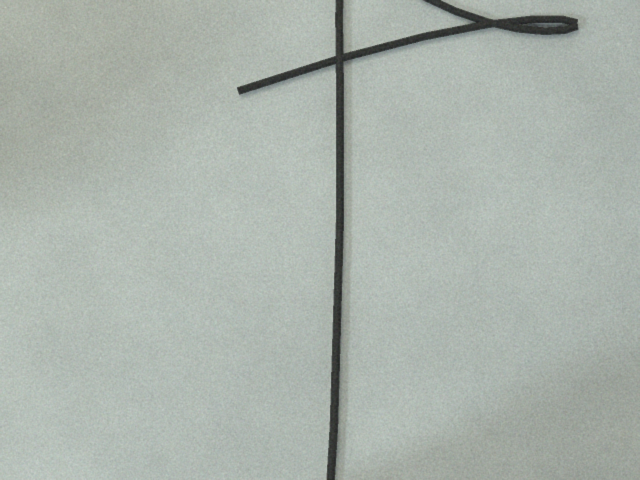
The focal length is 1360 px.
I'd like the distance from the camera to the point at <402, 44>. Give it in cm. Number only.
52.3
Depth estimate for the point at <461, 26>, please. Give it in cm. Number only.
52.6
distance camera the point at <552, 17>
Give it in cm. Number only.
52.8
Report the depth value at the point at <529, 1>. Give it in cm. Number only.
53.3
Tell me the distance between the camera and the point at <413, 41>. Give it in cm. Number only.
52.4
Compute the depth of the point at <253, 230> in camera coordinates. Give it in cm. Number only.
50.4
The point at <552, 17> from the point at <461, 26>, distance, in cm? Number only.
3.6
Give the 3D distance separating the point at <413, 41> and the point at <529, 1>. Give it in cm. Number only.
5.0
